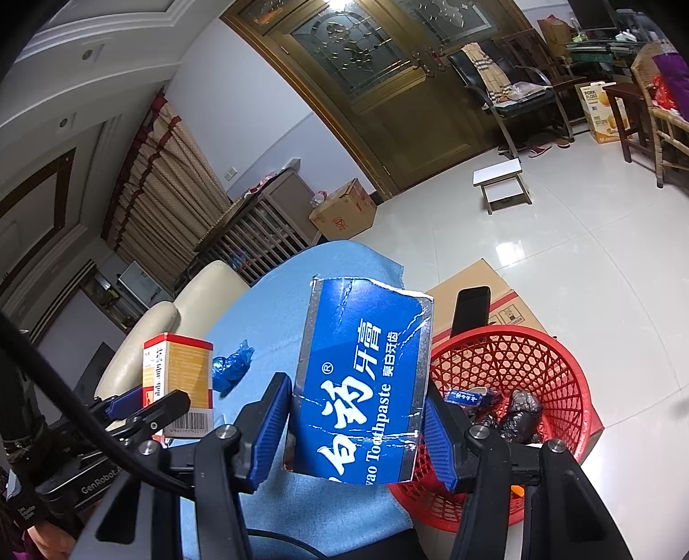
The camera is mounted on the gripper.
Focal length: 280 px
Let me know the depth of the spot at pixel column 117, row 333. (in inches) 124.0 inches
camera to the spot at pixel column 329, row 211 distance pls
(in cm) 233.5 centimetres
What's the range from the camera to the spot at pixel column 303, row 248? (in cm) 237.6 centimetres
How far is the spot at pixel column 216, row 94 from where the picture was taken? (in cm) 214.3 centimetres
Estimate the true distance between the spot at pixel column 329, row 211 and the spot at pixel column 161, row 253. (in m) 2.802 metres
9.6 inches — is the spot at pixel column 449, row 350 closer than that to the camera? nope
